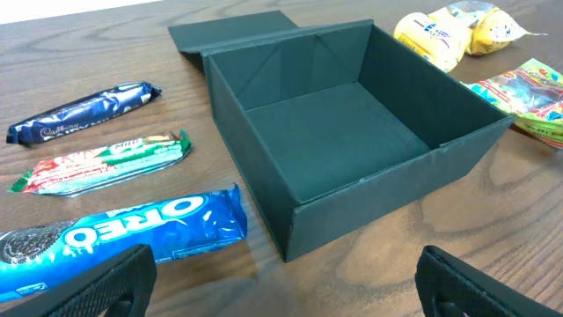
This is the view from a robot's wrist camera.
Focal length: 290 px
(1) If something were placed exactly halfway between the Oreo packet at pixel <188, 224> and the green packet at pixel <84, 171>, would it appear to the left of the Oreo packet at pixel <188, 224>?
(1) no (2) yes
Solution: 2
(2) Reading across the image the way English is read, which one comes earlier, the Oreo packet at pixel <188, 224> or the green packet at pixel <84, 171>?
(1) the green packet (2) the Oreo packet
Solution: 1
